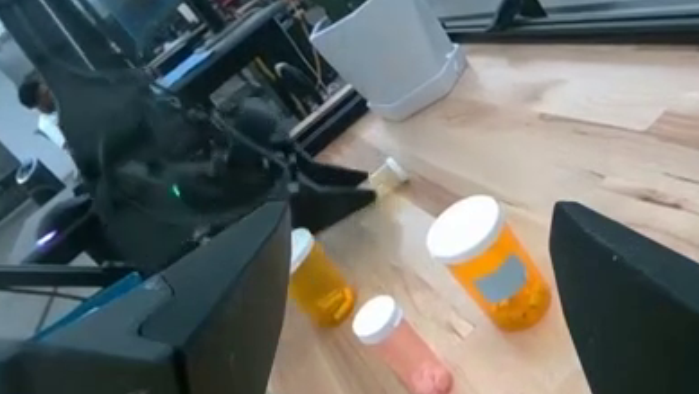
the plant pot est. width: 12.5 centimetres
